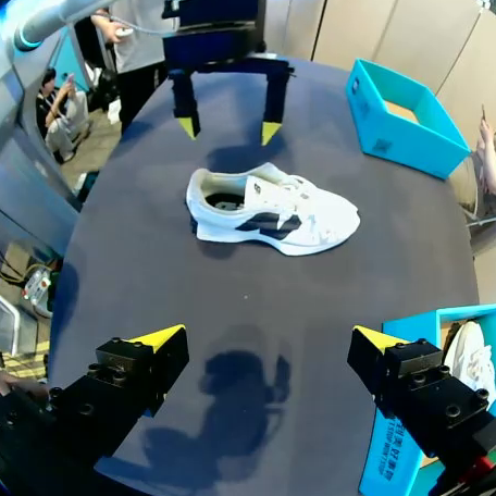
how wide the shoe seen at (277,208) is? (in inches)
The breadth of the shoe seen at (277,208) is about 4.6 inches.
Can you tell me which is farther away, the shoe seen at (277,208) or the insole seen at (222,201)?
Measured from the camera, the farther of the shoe seen at (277,208) and the insole seen at (222,201) is the insole.
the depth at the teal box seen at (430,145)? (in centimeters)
The teal box seen at (430,145) is at a depth of 43.1 centimeters.
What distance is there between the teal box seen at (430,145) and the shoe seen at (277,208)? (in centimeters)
Measured in 3D, the distance from the teal box seen at (430,145) to the shoe seen at (277,208) is 45.5 centimeters.
